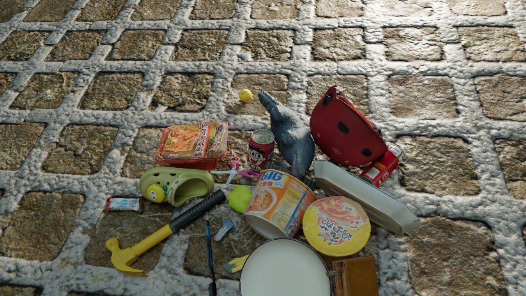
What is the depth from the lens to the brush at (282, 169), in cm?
93.9
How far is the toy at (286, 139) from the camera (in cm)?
98.3
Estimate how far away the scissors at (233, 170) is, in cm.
98.2
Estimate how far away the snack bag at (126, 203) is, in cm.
96.4
